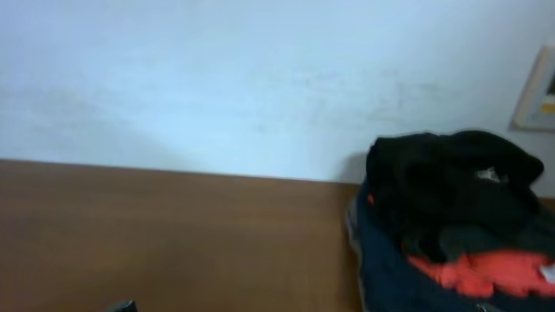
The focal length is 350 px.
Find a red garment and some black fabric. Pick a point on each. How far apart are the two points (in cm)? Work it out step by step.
Red garment: at (500, 269), depth ≈ 37.2 cm
Black fabric: at (431, 192), depth ≈ 39.9 cm
Offset in the image plane ≈ 10.6 cm
Depth offset = 39.9 - 37.2 = 2.7 cm
Total distance = sqrt(offset in the image plane^2 + depth offset^2) = sqrt(10.6^2 + 2.7^2) = 10.9 cm
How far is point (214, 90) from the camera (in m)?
0.568
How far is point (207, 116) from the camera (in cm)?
59.4
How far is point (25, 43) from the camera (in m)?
0.543
